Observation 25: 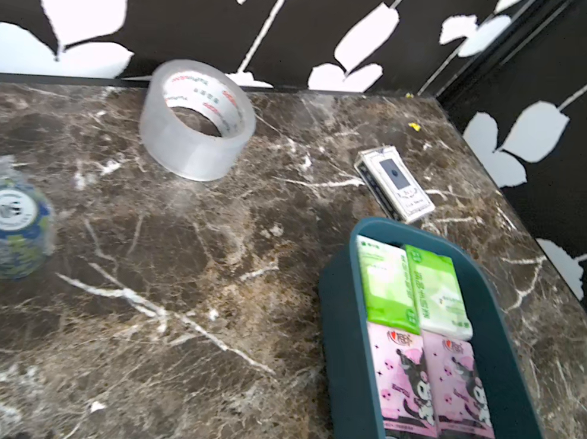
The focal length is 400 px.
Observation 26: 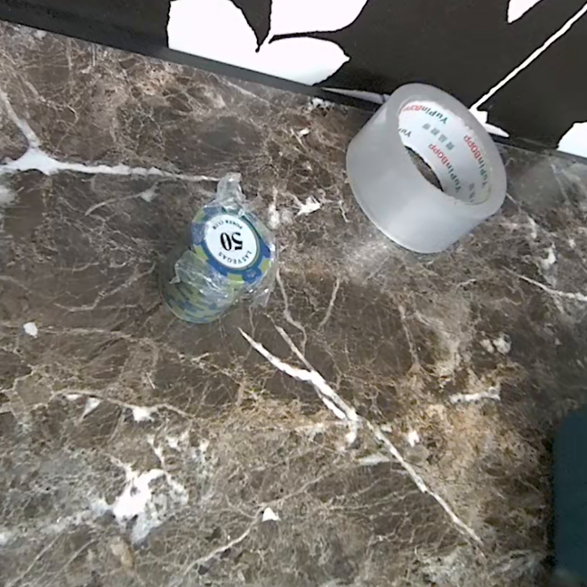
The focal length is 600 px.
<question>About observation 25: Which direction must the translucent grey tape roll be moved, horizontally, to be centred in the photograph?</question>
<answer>right</answer>
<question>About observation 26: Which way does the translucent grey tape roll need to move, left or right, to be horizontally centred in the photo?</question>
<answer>left</answer>
